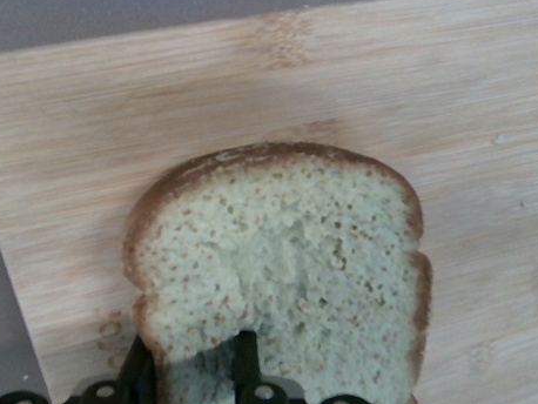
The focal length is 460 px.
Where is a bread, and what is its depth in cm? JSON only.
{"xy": [287, 241], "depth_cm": 14.3}
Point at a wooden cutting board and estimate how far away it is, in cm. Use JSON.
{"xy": [430, 85], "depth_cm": 15.9}
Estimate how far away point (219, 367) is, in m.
0.148
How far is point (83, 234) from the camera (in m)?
0.148
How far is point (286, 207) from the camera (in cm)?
14.1
